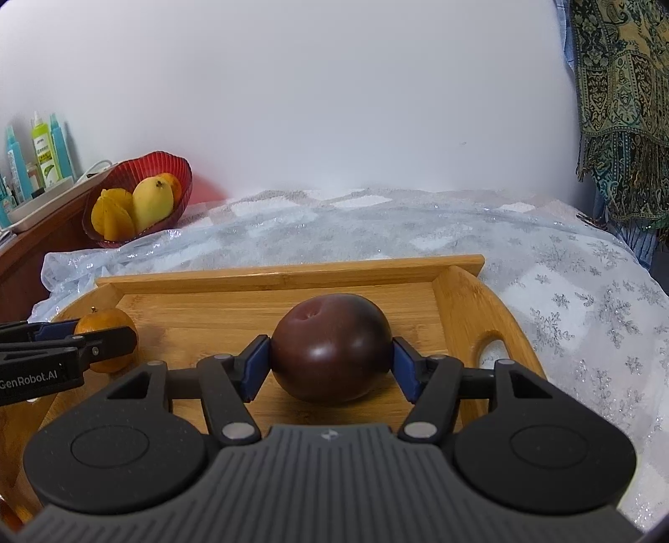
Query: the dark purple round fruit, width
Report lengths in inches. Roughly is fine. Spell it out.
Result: two inches
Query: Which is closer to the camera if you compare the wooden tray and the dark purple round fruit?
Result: the dark purple round fruit
